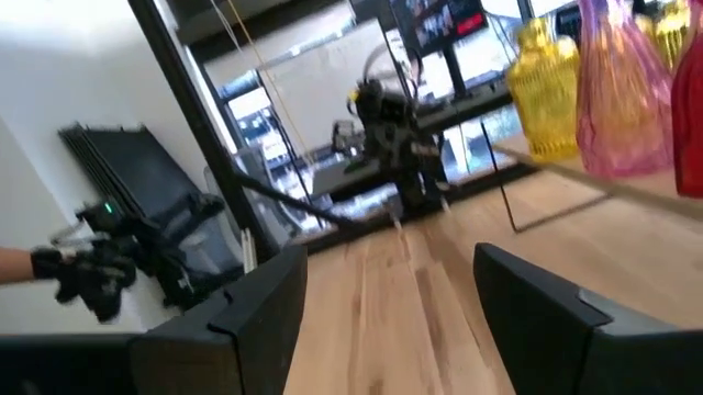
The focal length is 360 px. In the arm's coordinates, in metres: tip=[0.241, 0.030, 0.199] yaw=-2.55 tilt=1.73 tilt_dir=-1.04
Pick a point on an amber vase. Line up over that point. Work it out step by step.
Amber vase: pixel (546, 89)
Where the gripper would land: below the picture
Gap right in the picture ≈ 0.180 m
Gap up in the picture ≈ 0.239 m
Picture right, in the arm's axes = (cos(yaw), sin(yaw)) = (cos(-2.55), sin(-2.55)) = (-0.830, -0.558)
Picture up, in the arm's axes = (-sin(yaw), cos(yaw)) = (0.558, -0.830)
Move = gap right · picture right + gap up · picture up = 0.180 · (-0.830, -0.558) + 0.239 · (0.558, -0.830) = (-0.016, -0.299) m
Goal = tip + move = (0.241, 0.030) + (-0.016, -0.299) = (0.225, -0.269) m
Distance to move = √((-0.016)² + (-0.299)²) = 0.299 m
Lined up to begin with (within 0.02 m)? 0.299 ≥ 0.02, so no
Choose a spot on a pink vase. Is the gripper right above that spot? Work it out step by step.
Pink vase: pixel (621, 93)
Where the gripper would land: below the picture
Gap right in the picture ≈ 0.178 m
Gap up in the picture ≈ 0.144 m
Picture right, in the arm's axes = (cos(yaw), sin(yaw)) = (cos(-2.55), sin(-2.55)) = (-0.830, -0.558)
Picture up, in the arm's axes = (-sin(yaw), cos(yaw)) = (0.558, -0.830)
Move = gap right · picture right + gap up · picture up = 0.178 · (-0.830, -0.558) + 0.144 · (0.558, -0.830) = (-0.067, -0.219) m
Goal = tip + move = (0.241, 0.030) + (-0.067, -0.219) = (0.174, -0.189) m
Distance to move = √((-0.067)² + (-0.219)²) = 0.229 m
Lined up (within 0.02 m)? 0.229 ≥ 0.02, so no
